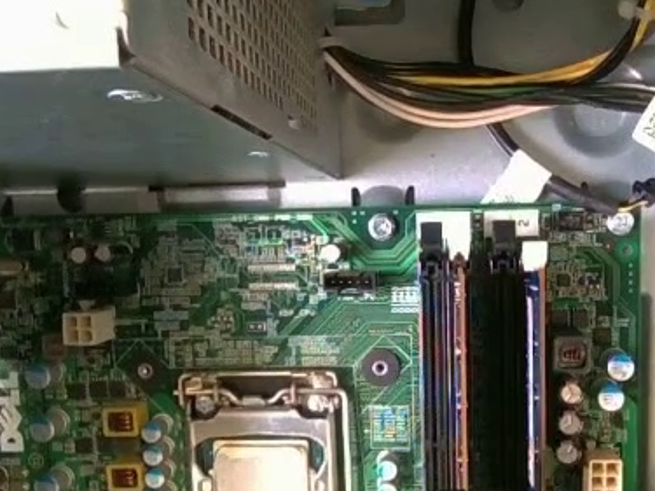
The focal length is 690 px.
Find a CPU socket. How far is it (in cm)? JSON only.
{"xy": [269, 435], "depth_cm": 21.6}
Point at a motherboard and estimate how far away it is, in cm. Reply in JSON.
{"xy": [170, 409], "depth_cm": 22.0}
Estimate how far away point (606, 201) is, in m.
0.205
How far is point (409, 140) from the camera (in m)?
0.218
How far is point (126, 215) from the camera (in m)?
0.214
